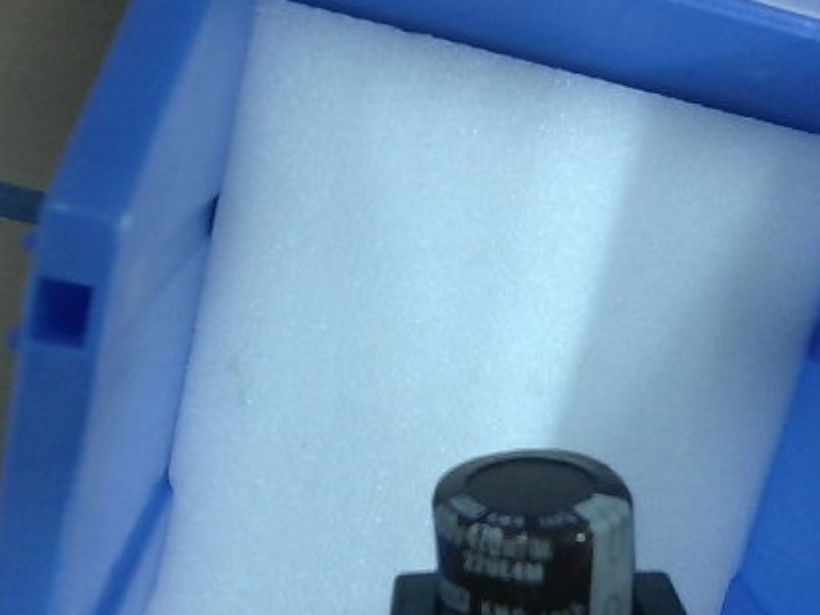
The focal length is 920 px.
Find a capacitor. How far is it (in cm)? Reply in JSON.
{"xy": [534, 538], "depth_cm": 13.0}
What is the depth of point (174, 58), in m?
0.167
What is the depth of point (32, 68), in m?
0.247
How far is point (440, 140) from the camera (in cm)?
24.4
